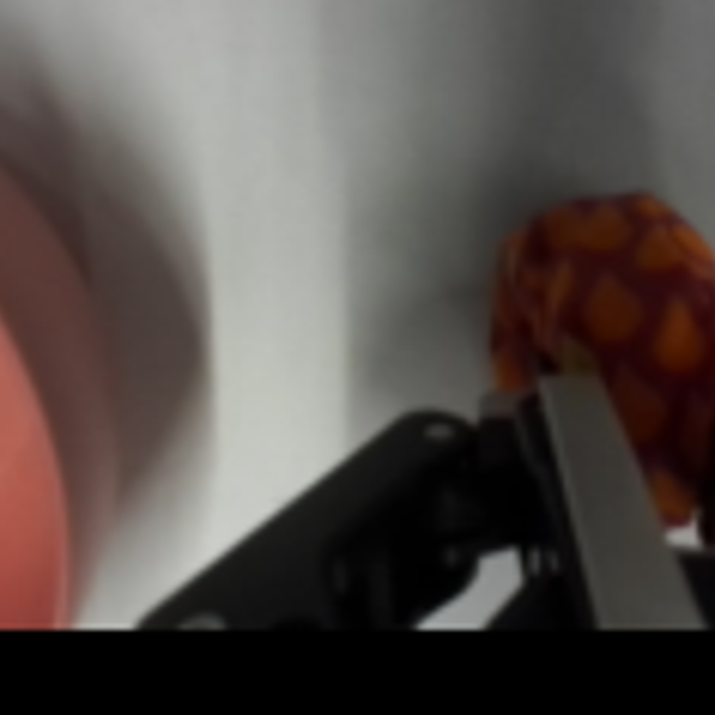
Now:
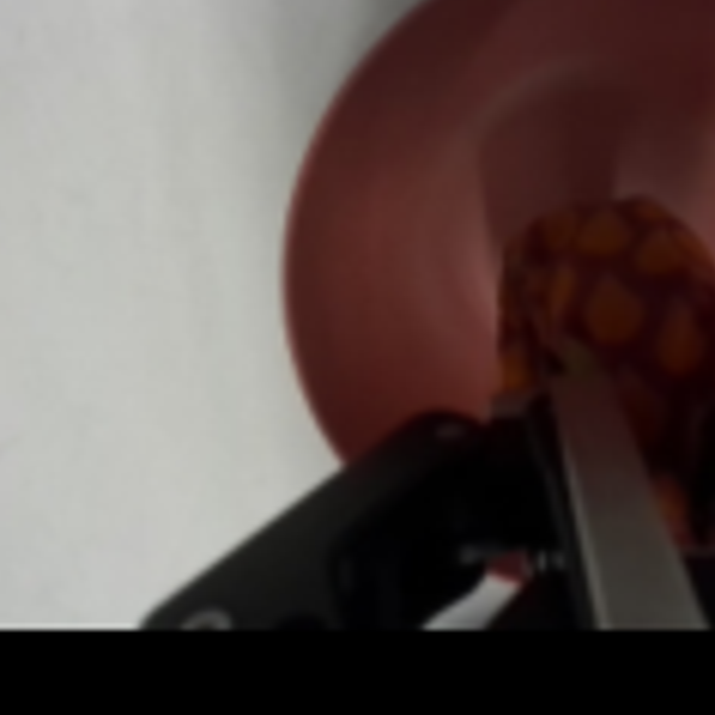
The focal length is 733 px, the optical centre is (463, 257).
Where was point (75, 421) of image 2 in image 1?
out of view
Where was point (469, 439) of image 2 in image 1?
on the gripper
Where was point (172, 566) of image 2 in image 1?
out of view
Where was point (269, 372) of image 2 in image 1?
out of view
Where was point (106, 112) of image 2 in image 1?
out of view
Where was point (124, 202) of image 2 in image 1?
out of view
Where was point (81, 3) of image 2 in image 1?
out of view
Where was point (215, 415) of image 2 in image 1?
out of view
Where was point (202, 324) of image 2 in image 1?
out of view
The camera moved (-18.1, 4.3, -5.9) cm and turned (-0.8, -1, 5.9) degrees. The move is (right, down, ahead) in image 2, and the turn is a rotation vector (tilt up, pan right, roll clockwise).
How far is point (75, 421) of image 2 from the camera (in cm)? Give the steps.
Same point in image 1: out of view, so can't triangulate
Depth by eye ≈ 25.5 cm
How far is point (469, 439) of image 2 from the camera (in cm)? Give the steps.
Same point in image 1: it moves with the camera, so can't triangulate
Depth by eye ≈ 10.7 cm
